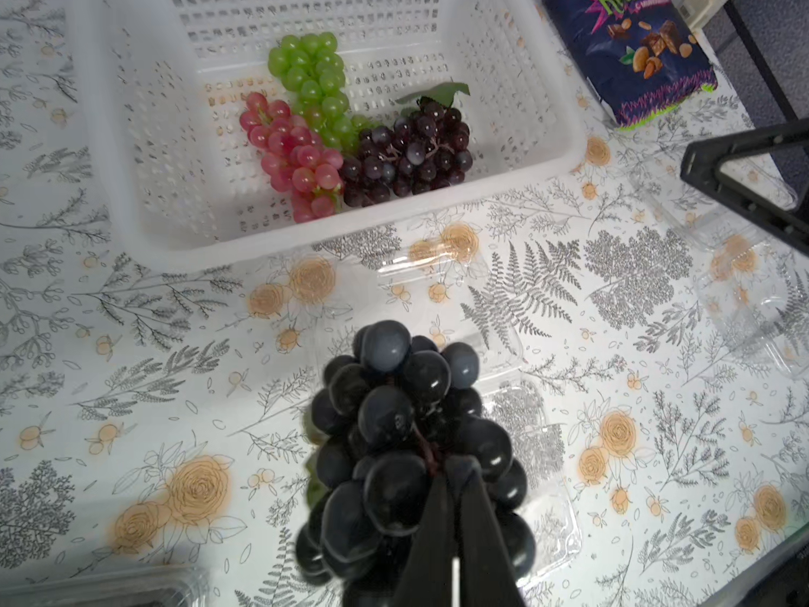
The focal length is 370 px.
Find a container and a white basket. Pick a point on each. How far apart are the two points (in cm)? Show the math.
Container: at (783, 312), depth ≈ 44.9 cm
White basket: at (176, 22), depth ≈ 31.8 cm
Difference in the image plane ≈ 69.4 cm
Depth difference = 44.9 - 31.8 = 13.1 cm
Total distance = √(difference in the image plane² + depth difference²) = √(69.4² + 13.1²) = 70.6 cm
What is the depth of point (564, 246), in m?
0.405
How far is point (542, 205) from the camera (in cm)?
41.2
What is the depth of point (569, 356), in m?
0.371
